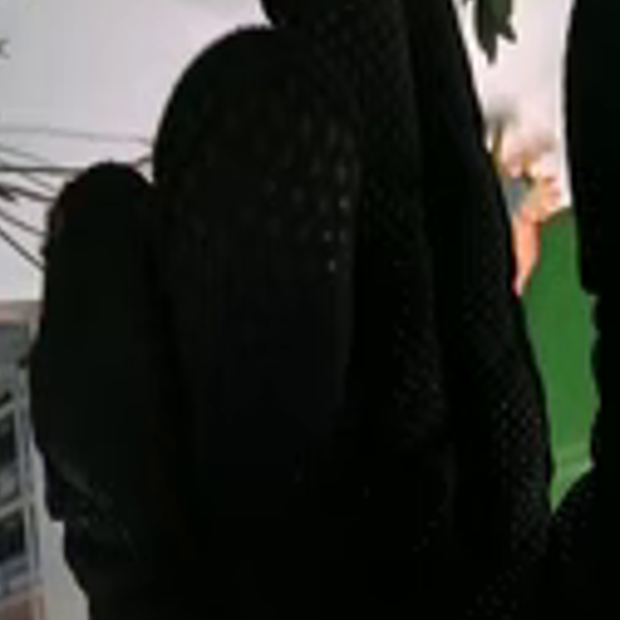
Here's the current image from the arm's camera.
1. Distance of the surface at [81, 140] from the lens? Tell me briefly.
Along the camera's viewing axis, the surface at [81, 140] is 17.6 cm out.
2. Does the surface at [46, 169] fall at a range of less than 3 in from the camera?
no
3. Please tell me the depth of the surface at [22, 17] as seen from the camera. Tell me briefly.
From the viewpoint of this photo, the surface at [22, 17] is 13.0 cm away.
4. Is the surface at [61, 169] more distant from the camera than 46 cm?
no
